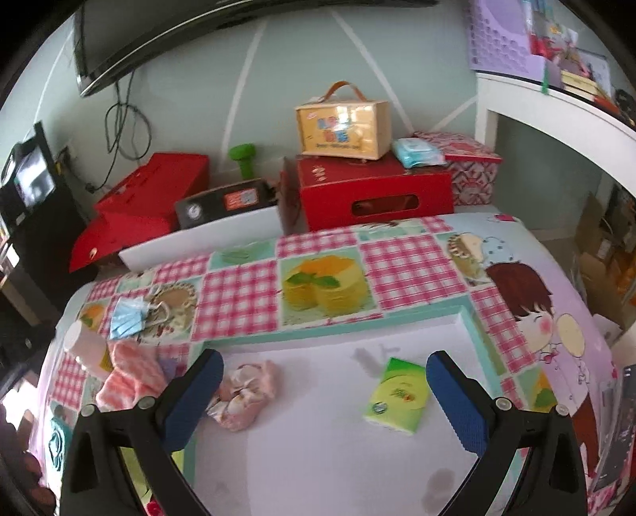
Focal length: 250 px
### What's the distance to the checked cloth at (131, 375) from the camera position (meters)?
Roughly 0.186 m.

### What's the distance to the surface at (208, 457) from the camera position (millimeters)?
The camera is 175 mm from the surface at (208, 457).

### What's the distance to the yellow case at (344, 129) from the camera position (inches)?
Roughly 18.2 in.

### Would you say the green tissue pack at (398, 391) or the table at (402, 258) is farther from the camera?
The table is the farther one.

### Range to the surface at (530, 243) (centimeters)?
It's 31.3 cm away.

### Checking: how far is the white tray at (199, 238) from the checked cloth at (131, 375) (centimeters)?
~30.8 cm

